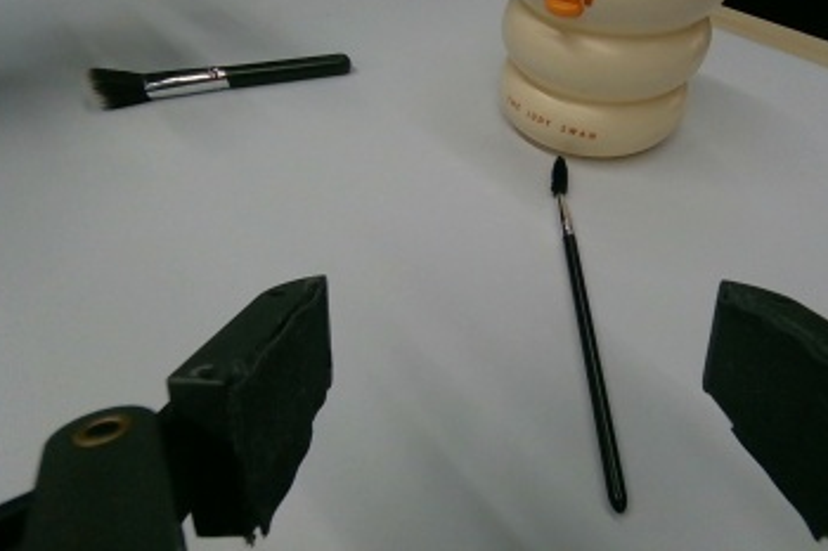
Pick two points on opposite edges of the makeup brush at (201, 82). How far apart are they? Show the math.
Physical size: about 13.9 cm
Edges: (94, 89), (342, 74)
Size in the image = sqrt((342 - 94)^2 + (89 - 74)^2) = 248 px
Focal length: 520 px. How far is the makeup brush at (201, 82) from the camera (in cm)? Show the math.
Distance = focal length * physical size / size in the image = 520 * 13.9 / 248 = 29.1 cm
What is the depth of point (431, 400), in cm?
17.8
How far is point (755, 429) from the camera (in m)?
0.086
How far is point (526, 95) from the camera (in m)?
0.254
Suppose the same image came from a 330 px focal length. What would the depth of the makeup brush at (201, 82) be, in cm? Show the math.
Distance = focal length * physical size / size in the image = 330 * 13.9 / 248 = 18.5 cm
